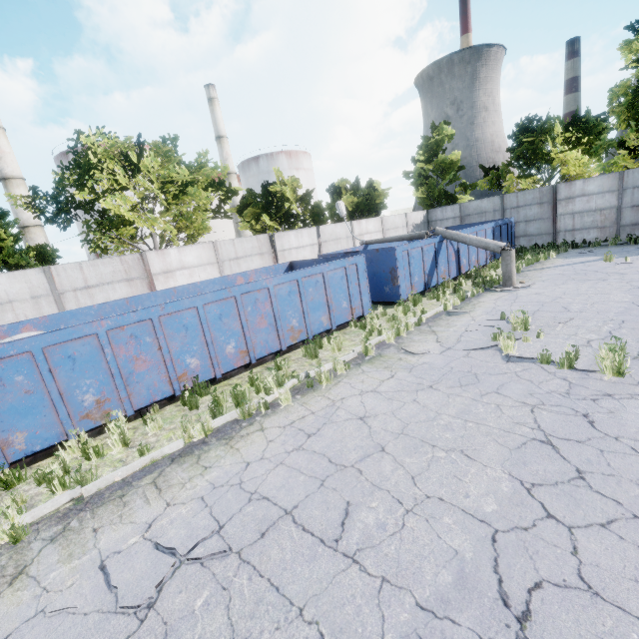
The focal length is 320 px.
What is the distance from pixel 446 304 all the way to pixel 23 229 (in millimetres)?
42574

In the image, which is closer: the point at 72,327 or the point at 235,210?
the point at 72,327

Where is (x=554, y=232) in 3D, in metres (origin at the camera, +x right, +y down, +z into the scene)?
(14.53, -5.40, 19.75)

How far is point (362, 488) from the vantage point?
402 centimetres

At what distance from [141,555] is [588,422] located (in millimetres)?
5952

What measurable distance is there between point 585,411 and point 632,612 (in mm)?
2881

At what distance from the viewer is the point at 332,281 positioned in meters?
10.1

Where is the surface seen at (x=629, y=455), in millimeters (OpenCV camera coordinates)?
(3696, 1625, 3809)

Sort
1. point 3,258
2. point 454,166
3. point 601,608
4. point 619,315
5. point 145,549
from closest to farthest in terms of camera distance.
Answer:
1. point 601,608
2. point 145,549
3. point 619,315
4. point 3,258
5. point 454,166

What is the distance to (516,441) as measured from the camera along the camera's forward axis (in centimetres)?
435

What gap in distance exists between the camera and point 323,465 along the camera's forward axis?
14.9 ft

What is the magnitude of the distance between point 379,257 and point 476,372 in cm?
703

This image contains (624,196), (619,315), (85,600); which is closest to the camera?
(85,600)

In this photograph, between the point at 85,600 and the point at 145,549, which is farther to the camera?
the point at 145,549

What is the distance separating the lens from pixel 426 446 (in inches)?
179

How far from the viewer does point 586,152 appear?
20141 millimetres

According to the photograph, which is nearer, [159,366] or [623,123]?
[159,366]

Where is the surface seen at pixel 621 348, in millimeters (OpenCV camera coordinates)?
(5491, 535, 5809)

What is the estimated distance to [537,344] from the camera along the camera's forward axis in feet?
22.9

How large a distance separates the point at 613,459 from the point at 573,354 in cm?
273

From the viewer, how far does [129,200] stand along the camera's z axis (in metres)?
15.6

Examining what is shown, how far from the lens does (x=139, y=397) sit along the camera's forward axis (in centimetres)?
681

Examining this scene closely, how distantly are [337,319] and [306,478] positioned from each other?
6.49 meters
